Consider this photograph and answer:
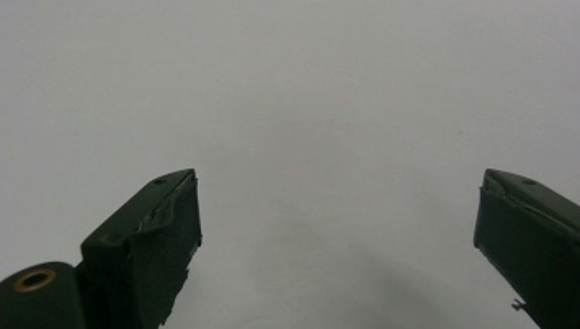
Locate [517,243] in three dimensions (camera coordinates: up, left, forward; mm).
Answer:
(-17, -48, 73)

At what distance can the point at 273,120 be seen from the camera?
161mm

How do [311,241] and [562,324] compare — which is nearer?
[562,324]

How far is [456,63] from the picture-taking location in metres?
0.190

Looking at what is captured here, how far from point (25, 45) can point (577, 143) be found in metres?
0.274

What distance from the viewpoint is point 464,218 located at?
13.8 cm

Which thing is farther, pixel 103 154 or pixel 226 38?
pixel 226 38

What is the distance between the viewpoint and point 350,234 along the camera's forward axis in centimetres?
13.2

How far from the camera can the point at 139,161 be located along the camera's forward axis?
14.6 centimetres

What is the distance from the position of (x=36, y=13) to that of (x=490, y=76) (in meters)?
0.245

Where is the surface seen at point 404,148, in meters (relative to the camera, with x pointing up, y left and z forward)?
(0.007, -0.051, 0.156)

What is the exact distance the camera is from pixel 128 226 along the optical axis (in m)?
0.068

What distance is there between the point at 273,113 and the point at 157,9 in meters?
0.100

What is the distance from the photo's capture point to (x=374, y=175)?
0.483 feet

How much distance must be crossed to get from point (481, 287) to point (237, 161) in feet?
0.340

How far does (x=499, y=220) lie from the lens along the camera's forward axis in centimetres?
7.8

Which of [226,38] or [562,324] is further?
[226,38]

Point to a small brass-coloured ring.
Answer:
(36, 282)
